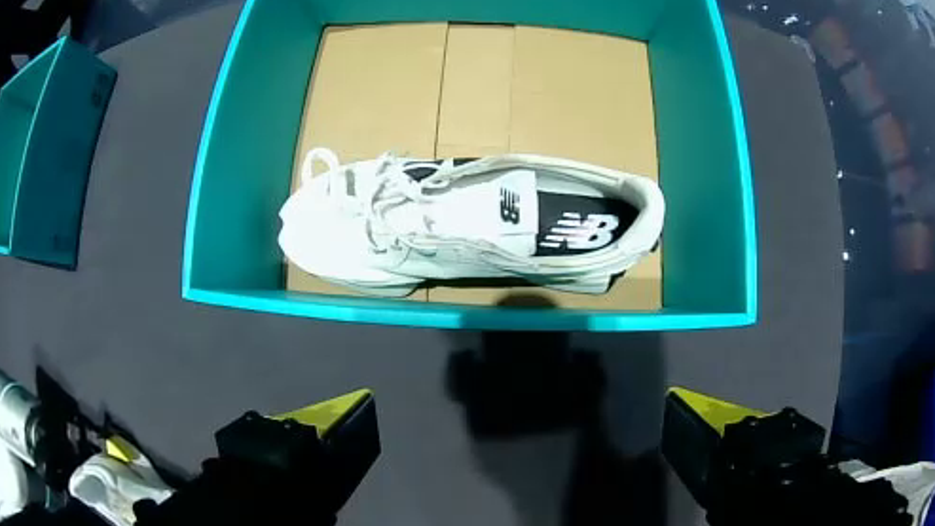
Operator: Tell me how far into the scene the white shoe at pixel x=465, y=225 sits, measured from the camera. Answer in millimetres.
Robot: 247 mm
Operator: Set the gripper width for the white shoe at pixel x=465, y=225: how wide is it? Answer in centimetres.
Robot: 7.9 cm
